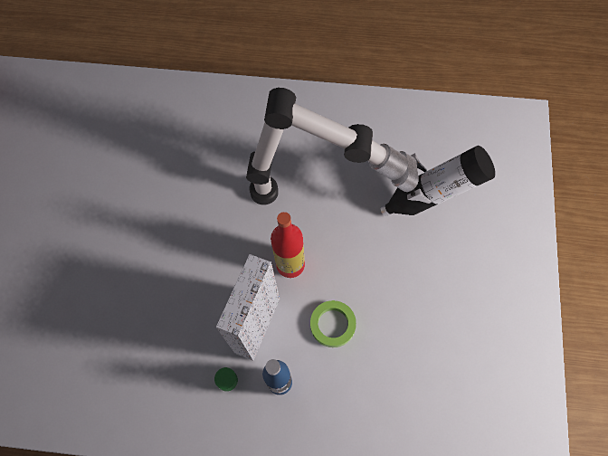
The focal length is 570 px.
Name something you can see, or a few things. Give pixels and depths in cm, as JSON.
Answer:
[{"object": "bottle", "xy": [277, 376], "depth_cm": 122.4}, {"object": "box", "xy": [250, 308], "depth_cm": 118.2}]

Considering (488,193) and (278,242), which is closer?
(278,242)

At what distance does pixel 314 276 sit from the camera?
150.4 centimetres

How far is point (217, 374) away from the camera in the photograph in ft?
4.520

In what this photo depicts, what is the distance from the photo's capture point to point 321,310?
1443 millimetres

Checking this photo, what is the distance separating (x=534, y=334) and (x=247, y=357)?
0.718 m

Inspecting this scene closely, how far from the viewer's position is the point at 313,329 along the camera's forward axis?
1.425m

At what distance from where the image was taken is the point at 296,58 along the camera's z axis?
2.629 metres

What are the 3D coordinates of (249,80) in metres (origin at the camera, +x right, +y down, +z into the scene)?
(-0.167, -0.449, 1.754)

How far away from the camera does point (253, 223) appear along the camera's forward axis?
1.568 m

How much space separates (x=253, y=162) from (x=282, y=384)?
1.769 feet

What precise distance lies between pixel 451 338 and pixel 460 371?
81 millimetres

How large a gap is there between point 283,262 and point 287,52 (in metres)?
1.535

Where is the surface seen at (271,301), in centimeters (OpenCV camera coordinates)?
(-7.8, 17.8, 138.6)

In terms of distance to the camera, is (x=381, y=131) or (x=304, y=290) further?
(x=381, y=131)

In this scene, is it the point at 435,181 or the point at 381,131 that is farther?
the point at 381,131

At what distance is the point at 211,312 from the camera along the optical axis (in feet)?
4.835

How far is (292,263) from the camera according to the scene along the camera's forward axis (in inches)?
55.31
